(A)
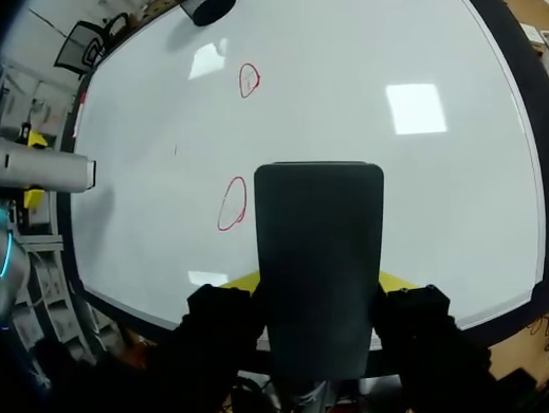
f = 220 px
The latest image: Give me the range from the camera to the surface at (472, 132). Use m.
0.15

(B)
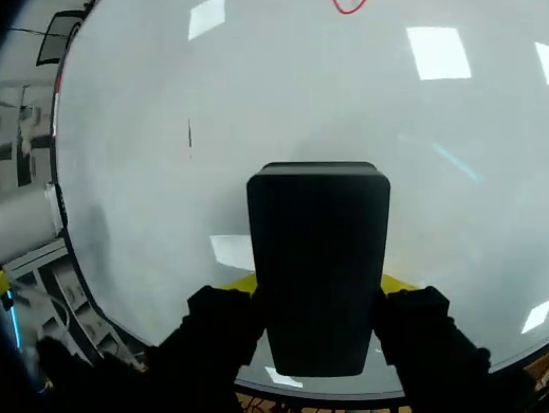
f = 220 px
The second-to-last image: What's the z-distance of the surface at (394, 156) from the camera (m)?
0.18

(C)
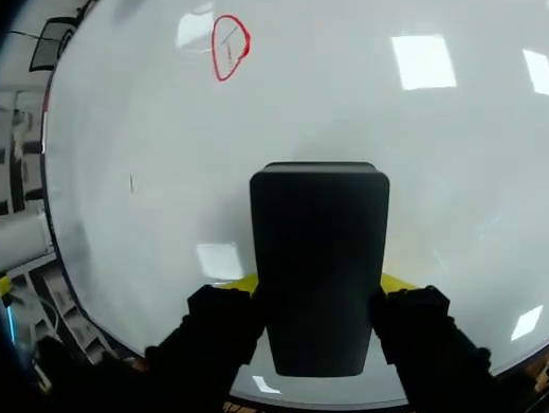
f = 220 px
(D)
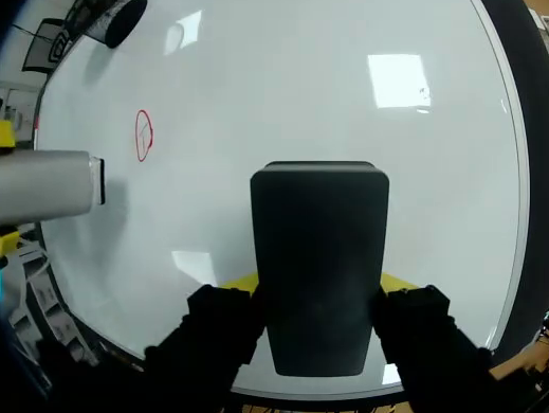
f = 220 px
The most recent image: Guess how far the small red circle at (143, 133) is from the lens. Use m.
0.18

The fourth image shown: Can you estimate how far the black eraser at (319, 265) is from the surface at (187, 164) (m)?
0.14

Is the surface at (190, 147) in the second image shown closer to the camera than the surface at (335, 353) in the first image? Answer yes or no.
No.

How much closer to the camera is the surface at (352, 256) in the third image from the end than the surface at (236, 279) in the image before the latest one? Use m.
0.06

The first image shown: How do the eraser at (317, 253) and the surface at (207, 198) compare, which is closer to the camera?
eraser at (317, 253)

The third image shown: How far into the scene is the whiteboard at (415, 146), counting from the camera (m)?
0.09

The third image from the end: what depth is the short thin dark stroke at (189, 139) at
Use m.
0.12

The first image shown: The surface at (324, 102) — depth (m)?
0.20

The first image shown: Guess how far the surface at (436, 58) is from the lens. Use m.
0.16

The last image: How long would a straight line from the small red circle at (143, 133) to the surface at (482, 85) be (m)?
0.30

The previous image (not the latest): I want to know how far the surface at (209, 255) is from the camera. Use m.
0.14

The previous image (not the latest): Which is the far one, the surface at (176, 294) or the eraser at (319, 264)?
surface at (176, 294)

